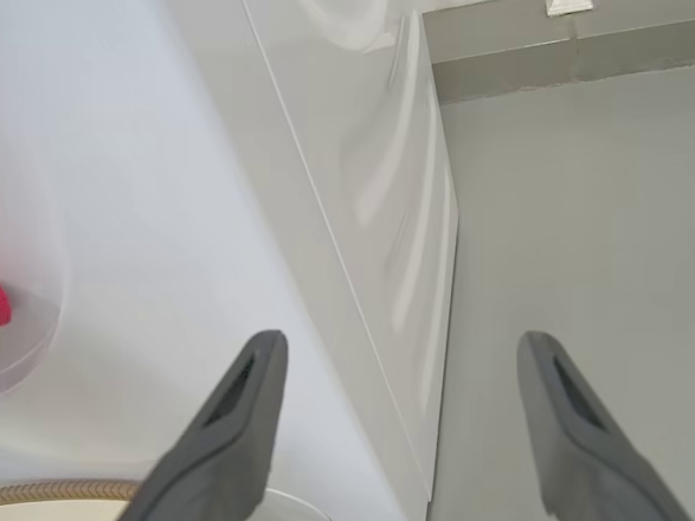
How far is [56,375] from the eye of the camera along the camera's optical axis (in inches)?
12.71

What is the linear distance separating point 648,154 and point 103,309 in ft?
2.138

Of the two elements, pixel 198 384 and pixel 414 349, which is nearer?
pixel 198 384

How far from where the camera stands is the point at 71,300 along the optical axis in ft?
0.899

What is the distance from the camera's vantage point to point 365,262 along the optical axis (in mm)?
329

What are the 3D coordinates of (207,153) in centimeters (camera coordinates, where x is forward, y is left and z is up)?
(20.2, 4.8, 3.6)

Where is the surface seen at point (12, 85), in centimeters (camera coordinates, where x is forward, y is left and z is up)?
(20.9, 11.8, 6.1)

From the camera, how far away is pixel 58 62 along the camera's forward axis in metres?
0.191

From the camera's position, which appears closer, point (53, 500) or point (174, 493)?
point (174, 493)

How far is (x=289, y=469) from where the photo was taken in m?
0.347

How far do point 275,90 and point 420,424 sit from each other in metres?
0.278

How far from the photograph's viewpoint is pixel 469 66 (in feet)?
2.890

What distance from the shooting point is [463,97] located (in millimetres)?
913

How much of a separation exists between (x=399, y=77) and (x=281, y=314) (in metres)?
0.249

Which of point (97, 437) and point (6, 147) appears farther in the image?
point (97, 437)

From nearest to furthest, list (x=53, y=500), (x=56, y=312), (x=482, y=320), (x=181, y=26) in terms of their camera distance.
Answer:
1. (x=181, y=26)
2. (x=56, y=312)
3. (x=53, y=500)
4. (x=482, y=320)

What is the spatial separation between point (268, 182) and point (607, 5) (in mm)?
869

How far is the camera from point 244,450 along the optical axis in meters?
0.081

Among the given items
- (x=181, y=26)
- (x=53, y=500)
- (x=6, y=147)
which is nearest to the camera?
(x=181, y=26)

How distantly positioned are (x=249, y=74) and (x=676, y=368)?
43.3cm

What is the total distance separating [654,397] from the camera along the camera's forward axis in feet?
1.508

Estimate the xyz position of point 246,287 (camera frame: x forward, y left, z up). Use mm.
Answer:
(245, 42, -12)

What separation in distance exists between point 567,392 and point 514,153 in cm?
73.1
